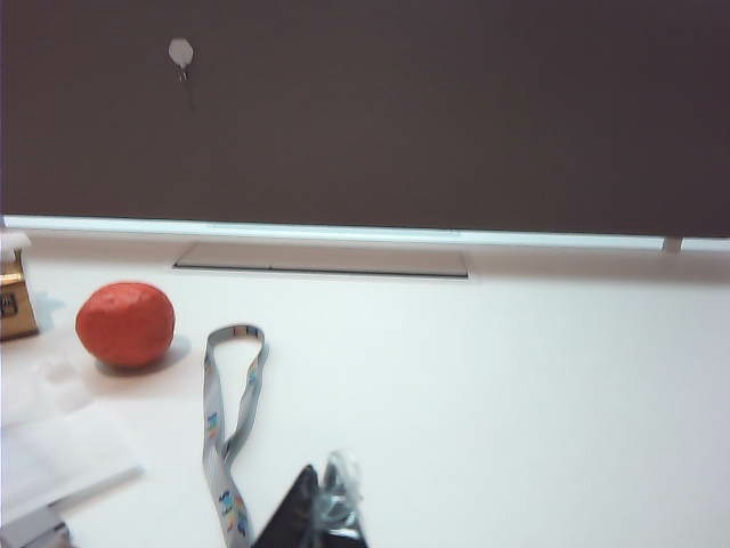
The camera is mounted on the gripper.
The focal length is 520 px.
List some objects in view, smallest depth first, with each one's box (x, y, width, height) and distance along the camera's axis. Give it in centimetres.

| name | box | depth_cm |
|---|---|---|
| grey lanyard | [202, 325, 63, 223] | 33.3 |
| red ball | [75, 282, 100, 86] | 40.8 |
| brown box | [0, 249, 38, 91] | 47.1 |
| white tissue | [0, 229, 31, 34] | 48.2 |
| white hook | [169, 38, 25, 42] | 65.3 |
| grey metal object | [662, 236, 21, 19] | 73.8 |

